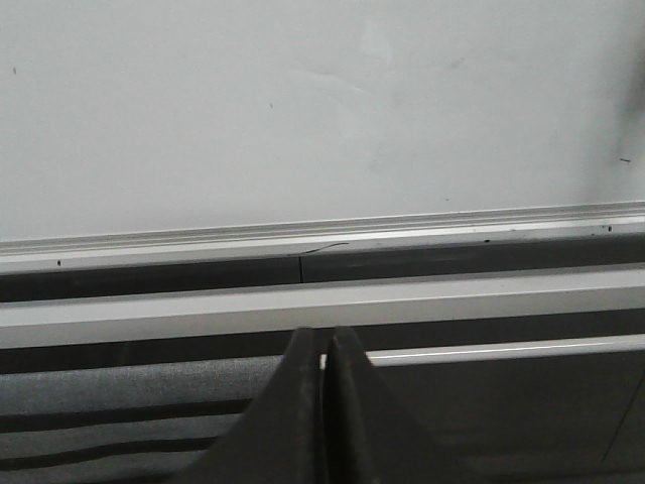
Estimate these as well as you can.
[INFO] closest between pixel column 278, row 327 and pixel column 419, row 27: pixel column 419, row 27
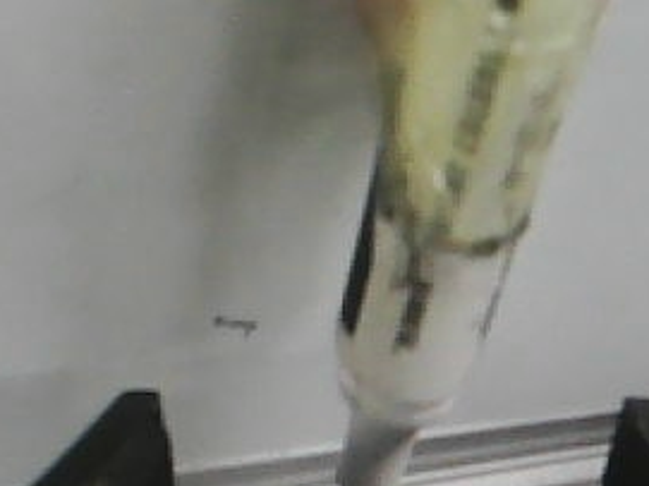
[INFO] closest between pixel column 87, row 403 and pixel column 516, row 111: pixel column 516, row 111
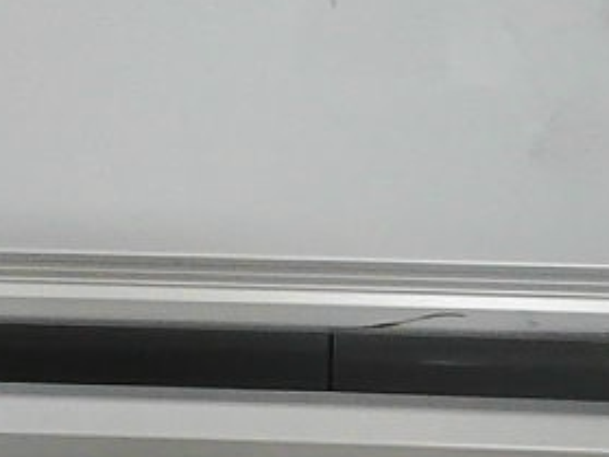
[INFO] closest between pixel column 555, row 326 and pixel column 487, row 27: pixel column 487, row 27
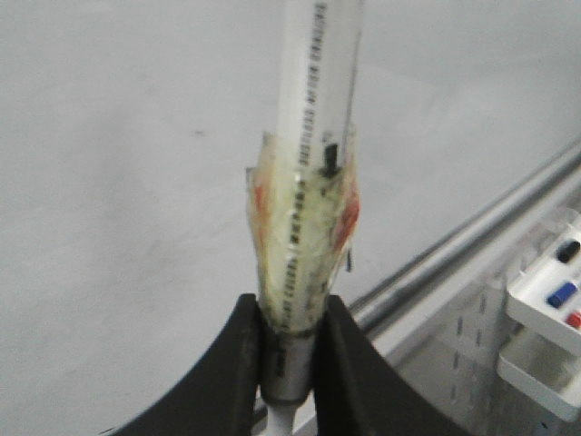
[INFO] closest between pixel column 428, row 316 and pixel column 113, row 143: pixel column 113, row 143
